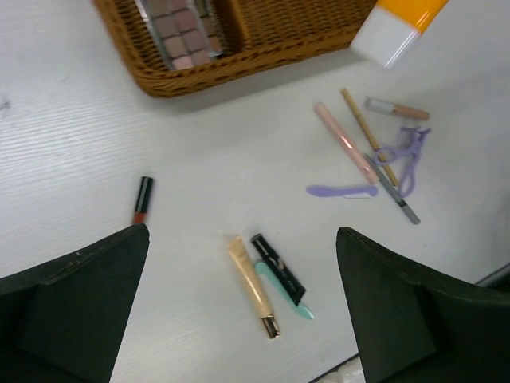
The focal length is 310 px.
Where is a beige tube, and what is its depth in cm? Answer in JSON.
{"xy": [236, 247], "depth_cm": 35.8}
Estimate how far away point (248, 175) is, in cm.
37.3
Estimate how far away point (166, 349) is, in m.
0.339
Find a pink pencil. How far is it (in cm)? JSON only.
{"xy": [323, 112], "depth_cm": 39.8}
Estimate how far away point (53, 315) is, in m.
0.080
